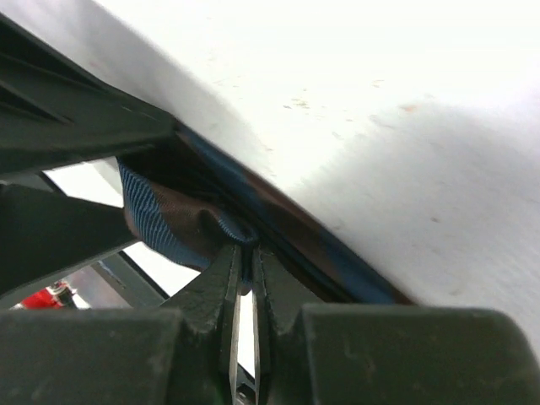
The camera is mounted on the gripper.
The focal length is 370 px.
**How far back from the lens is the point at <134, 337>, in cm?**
The camera is 3.3 cm from the point at <134, 337>.

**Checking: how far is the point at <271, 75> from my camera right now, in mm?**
It's 100 mm away.

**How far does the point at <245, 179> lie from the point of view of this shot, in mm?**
The camera is 135 mm from the point at <245, 179>.

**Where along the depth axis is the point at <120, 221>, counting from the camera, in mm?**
191 mm.

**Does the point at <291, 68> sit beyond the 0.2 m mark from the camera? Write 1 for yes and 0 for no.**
0

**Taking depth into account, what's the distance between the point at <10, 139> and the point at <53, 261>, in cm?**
Around 8.3 cm, point to point.

